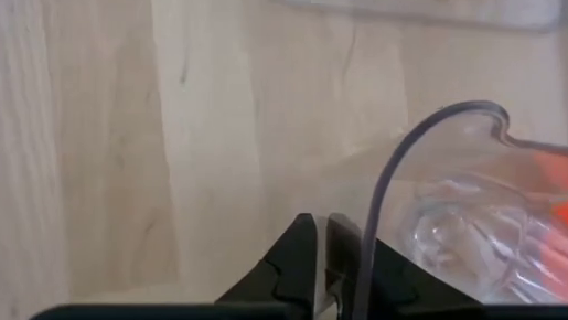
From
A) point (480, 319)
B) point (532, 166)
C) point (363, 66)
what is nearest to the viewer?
point (480, 319)

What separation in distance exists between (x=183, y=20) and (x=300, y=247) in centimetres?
14.6

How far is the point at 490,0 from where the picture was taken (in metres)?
0.25

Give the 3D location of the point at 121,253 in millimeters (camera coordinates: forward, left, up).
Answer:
(167, 76, -44)

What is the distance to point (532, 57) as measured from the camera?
0.838 ft

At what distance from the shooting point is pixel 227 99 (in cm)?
18.7

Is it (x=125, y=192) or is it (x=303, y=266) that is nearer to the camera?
(x=303, y=266)

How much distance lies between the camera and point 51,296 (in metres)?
0.16

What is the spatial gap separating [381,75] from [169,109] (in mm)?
125

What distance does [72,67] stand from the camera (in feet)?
0.54

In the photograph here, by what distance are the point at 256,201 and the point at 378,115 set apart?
3.56 inches

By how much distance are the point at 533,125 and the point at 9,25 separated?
0.32 meters

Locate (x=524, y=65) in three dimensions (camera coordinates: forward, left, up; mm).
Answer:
(253, -171, 67)

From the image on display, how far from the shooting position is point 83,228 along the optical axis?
16.2 centimetres

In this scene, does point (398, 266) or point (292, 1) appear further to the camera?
point (292, 1)

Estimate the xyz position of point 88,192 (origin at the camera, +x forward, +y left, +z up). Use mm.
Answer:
(164, 90, -15)

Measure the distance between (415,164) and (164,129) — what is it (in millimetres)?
149

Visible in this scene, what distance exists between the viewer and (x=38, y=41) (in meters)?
0.16

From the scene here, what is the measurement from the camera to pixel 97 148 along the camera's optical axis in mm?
166

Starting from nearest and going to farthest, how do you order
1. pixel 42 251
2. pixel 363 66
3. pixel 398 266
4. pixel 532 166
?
pixel 398 266 < pixel 42 251 < pixel 363 66 < pixel 532 166

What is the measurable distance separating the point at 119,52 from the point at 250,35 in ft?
0.22

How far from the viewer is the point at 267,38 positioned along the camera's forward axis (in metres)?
0.20

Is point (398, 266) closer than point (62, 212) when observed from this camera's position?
Yes
